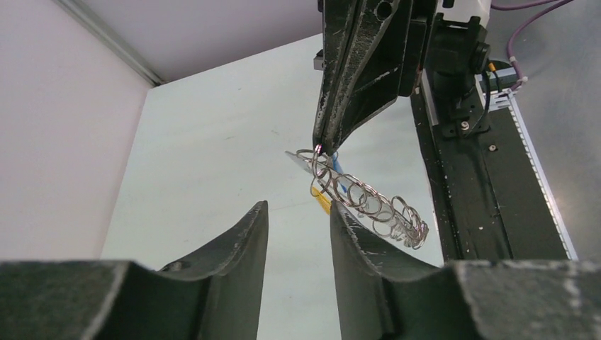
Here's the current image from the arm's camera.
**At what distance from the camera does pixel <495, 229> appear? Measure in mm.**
422 mm.

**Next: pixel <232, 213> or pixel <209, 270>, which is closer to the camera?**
Pixel <209, 270>.

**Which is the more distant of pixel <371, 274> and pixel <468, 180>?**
Pixel <468, 180>.

